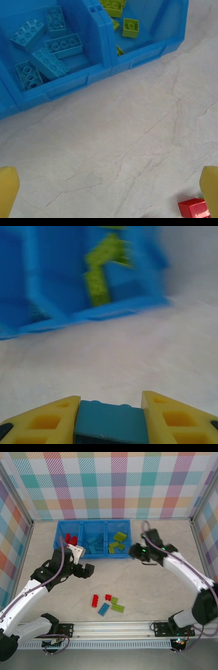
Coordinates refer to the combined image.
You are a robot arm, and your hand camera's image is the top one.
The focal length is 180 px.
Give the horizontal offset in the image from the fingertips to the red lego at (194, 208).
A) 4.7in to the right
B) 4.7in to the left
A)
fingertips to the red lego at (194, 208), forward component along the gripper's pointing direction only?
A) 11.3in
B) 3.8in
C) 6.6in
D) 19.5in
B)
lateral offset of the tray at (68, 85) from the gripper fingers?
A) 2.4in to the right
B) 2.4in to the left
B)
My hand camera: how far up or down to the red lego at (194, 208) from my aim?
A) 6.5in up
B) 6.5in down
B)
how far in front of the tool tip is the tray at (68, 85), along the approach
A) 5.5in
B) 11.4in
C) 16.5in
D) 7.9in
D)
